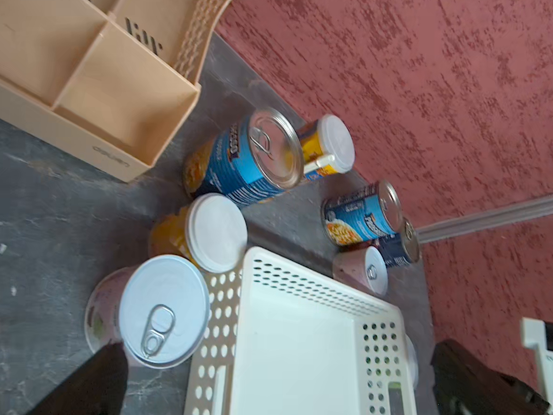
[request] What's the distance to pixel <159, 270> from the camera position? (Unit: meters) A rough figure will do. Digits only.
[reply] 0.25
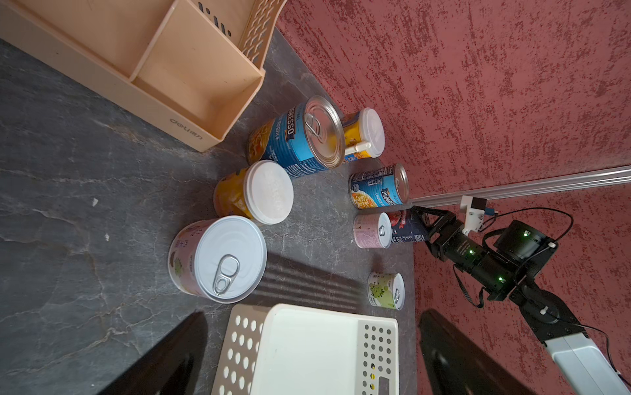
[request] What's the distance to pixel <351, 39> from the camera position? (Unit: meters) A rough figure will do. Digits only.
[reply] 0.43
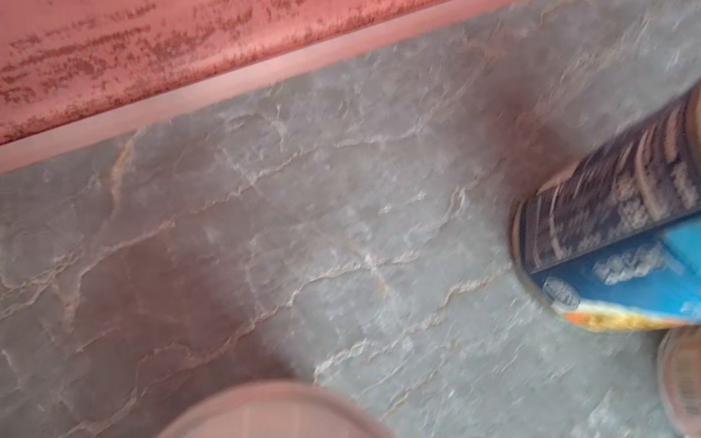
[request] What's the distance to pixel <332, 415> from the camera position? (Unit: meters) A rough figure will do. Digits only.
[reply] 0.08
